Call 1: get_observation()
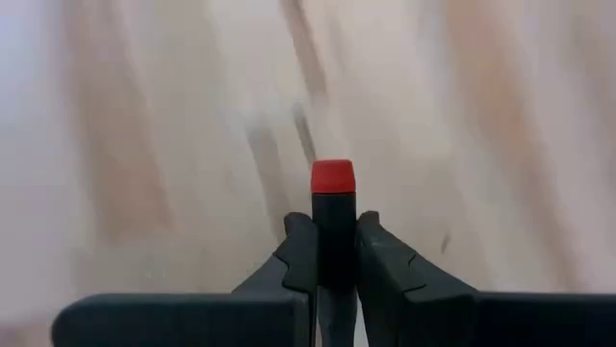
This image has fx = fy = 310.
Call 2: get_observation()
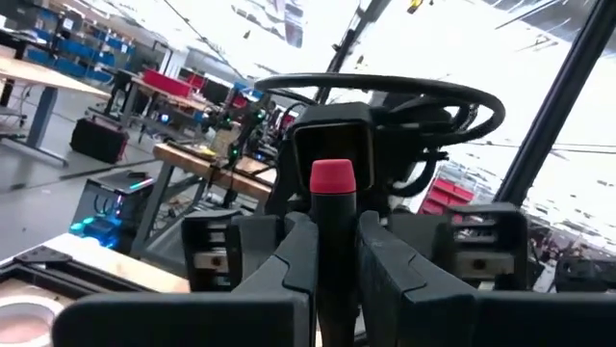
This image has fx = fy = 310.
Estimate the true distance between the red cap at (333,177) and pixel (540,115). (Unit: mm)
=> 589
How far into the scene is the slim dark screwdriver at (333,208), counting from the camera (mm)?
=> 95
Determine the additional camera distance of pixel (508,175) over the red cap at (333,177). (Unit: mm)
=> 441
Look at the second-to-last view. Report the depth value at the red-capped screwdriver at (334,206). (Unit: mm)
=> 95
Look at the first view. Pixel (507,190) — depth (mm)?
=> 145
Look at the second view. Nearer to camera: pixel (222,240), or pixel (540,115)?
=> pixel (222,240)
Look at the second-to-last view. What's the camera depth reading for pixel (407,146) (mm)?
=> 147
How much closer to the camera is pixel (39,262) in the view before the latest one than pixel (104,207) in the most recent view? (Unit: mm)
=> 1664
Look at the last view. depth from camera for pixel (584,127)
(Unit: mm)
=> 3208
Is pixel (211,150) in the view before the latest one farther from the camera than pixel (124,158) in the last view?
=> no
